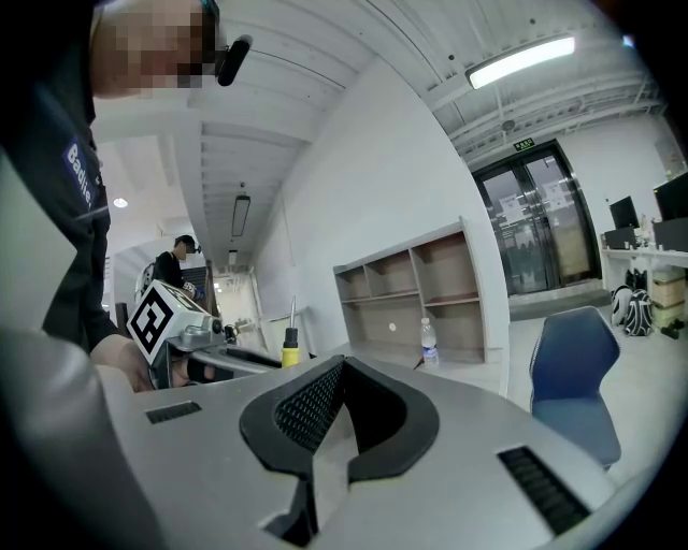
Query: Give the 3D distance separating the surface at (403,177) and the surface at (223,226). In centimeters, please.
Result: Roughly 329 centimeters.
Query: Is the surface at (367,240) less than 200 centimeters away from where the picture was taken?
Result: yes
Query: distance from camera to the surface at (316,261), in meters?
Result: Roughly 1.55 meters from the viewpoint.
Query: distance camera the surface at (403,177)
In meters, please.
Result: 0.78 meters, roughly.
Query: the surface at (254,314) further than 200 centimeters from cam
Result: yes
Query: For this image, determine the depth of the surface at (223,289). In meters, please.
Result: The depth is 3.70 meters.
